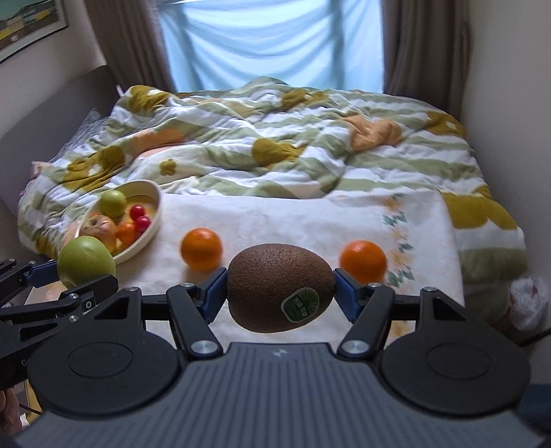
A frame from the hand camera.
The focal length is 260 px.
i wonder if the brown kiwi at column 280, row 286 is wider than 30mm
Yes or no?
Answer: yes
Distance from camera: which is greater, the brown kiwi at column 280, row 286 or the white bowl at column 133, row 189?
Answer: white bowl
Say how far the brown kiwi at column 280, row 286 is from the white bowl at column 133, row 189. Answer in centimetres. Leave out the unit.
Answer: 44.1
